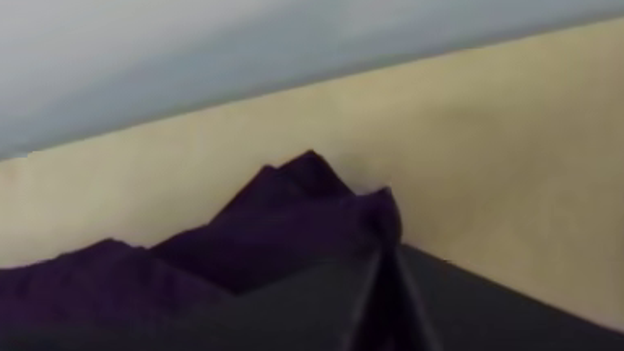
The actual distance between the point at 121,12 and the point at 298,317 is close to 28.8 cm.
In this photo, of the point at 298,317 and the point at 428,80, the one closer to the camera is the point at 298,317.
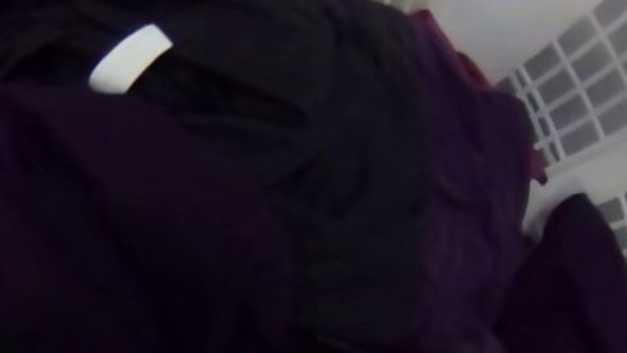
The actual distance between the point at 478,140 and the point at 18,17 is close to 25.3 cm.
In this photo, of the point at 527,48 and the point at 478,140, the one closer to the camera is the point at 478,140.
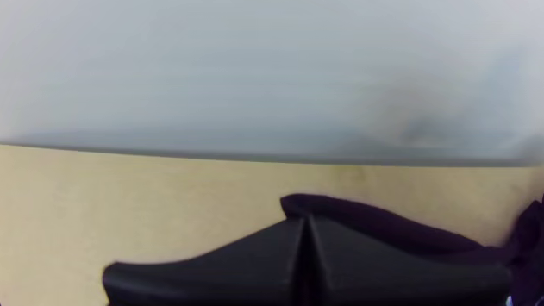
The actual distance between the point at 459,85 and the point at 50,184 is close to 49.9 cm.
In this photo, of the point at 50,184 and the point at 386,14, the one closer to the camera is the point at 386,14.
